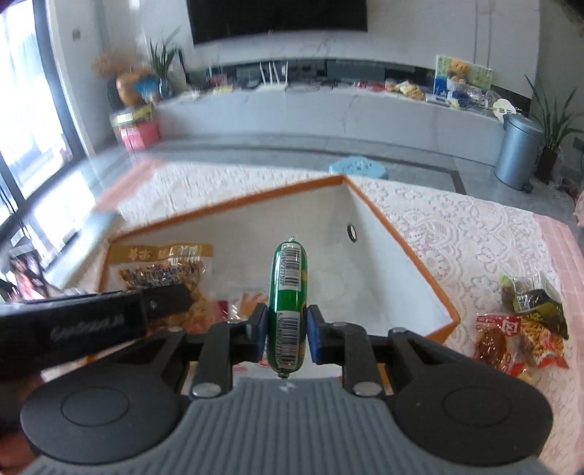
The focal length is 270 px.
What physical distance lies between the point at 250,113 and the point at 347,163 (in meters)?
0.930

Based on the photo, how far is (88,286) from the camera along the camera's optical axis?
36.8cm

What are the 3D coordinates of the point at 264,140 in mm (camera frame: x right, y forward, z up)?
(-155, 1658, 670)

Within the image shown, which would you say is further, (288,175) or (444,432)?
(288,175)

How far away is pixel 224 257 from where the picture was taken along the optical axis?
1.116ft

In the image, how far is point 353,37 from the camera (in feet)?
4.253

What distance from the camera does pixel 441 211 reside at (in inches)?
16.99

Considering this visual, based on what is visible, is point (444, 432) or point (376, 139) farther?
point (376, 139)

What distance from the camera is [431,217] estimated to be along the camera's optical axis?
423 mm

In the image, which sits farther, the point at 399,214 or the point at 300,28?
the point at 300,28

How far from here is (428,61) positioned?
1.237m

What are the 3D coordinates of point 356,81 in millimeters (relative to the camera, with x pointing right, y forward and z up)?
(446, 1541, 1086)

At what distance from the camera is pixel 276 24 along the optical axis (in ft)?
4.197

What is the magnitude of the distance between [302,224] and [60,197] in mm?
2311

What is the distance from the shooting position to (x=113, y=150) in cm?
207.5

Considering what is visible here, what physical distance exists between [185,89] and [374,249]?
217.4 cm

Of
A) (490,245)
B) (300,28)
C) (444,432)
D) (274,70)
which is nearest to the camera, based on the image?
(444,432)

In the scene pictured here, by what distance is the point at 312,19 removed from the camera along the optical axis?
1.205m

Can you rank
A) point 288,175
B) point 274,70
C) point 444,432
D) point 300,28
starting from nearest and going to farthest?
1. point 444,432
2. point 288,175
3. point 300,28
4. point 274,70

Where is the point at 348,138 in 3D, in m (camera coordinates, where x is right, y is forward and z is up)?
(0.367, 1.577, 0.660)

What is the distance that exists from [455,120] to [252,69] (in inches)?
53.98

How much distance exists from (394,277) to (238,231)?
0.183 meters

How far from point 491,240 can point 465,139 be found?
4.275ft
